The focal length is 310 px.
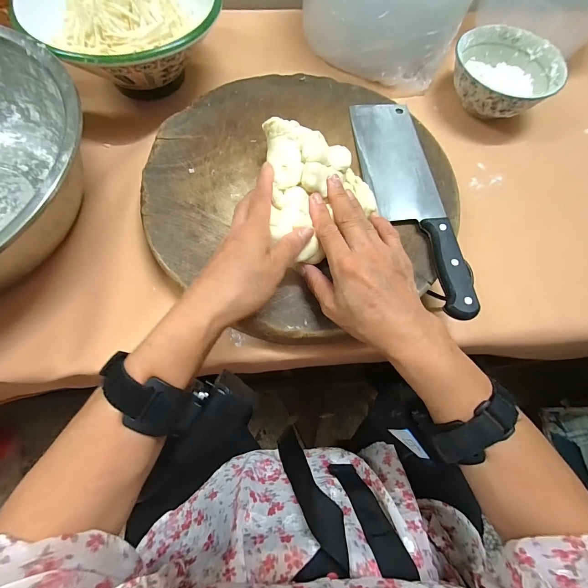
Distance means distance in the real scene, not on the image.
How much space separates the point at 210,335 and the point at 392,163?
0.29m

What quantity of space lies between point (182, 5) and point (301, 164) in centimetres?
35.6

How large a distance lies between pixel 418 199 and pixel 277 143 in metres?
0.17

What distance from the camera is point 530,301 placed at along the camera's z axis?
1.159 feet

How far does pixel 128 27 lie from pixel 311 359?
43.9cm

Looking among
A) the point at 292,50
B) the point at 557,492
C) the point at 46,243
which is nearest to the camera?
the point at 557,492

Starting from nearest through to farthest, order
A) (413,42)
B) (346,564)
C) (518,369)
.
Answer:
(346,564) < (413,42) < (518,369)

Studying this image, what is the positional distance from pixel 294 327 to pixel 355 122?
279 mm

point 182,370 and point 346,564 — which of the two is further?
point 346,564

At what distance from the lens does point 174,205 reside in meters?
0.33

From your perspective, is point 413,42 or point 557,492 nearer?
point 557,492

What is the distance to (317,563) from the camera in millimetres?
242

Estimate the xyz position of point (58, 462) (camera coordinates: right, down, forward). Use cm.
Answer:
(-14.5, 10.4, 18.9)

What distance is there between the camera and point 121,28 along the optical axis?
1.174ft

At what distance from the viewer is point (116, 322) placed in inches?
12.72

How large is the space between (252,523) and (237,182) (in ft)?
1.14

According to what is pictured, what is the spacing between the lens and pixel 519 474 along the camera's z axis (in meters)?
0.22

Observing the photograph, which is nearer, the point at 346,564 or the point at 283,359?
the point at 346,564

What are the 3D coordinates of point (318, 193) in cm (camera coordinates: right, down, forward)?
(2.3, -9.2, 28.2)

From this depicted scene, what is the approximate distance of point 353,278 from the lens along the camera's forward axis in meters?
0.24

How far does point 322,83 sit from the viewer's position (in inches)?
16.19

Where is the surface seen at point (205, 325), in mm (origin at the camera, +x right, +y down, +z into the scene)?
(-63, 23, 218)

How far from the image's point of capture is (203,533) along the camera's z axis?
305 mm
